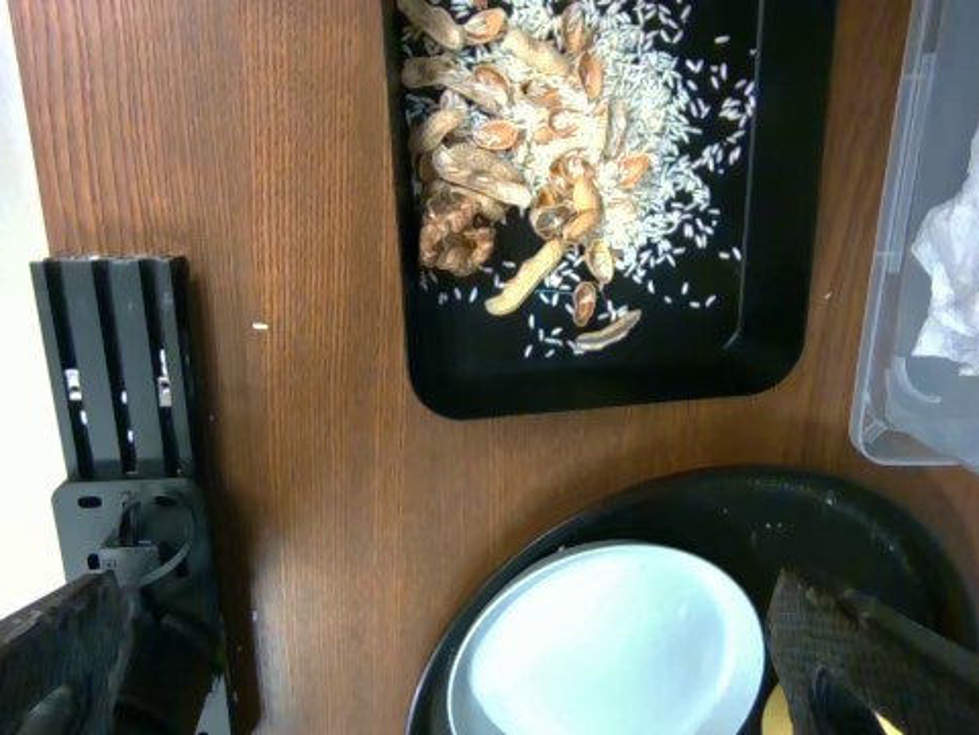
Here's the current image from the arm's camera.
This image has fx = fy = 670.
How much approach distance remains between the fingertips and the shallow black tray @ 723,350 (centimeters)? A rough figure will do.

25 cm

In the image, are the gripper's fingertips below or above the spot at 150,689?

above

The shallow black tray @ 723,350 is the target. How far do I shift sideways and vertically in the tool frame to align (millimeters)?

142 mm to the right / 71 mm down

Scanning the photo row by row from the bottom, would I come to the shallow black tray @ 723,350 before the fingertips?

no

